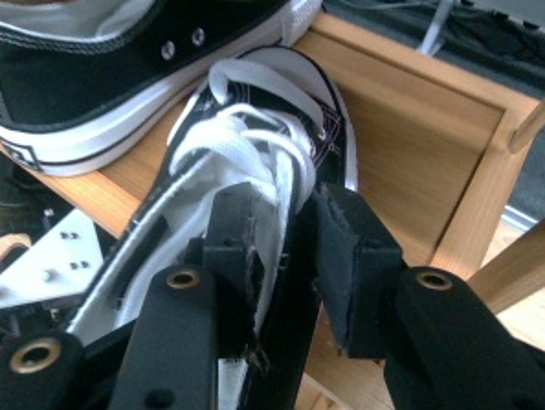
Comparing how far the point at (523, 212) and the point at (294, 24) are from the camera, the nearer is the point at (294, 24).
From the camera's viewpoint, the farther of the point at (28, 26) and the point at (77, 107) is the point at (77, 107).
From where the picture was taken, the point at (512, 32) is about 173cm away.
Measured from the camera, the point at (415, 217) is 21cm away.
